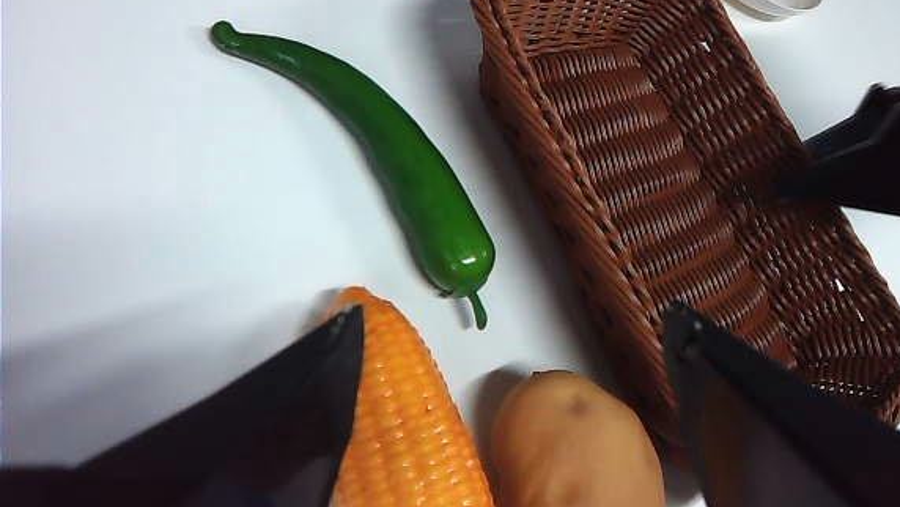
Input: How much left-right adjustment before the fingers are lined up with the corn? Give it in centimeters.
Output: 3.3 cm left
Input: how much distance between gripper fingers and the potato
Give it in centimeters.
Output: 15.2 cm
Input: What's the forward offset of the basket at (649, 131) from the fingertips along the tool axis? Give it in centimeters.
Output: 30.9 cm
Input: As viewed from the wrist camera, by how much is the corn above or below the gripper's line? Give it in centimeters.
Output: 10.6 cm down
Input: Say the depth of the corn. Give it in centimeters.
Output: 23.2 cm
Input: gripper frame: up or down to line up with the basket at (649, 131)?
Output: down
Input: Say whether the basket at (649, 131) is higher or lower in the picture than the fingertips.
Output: higher
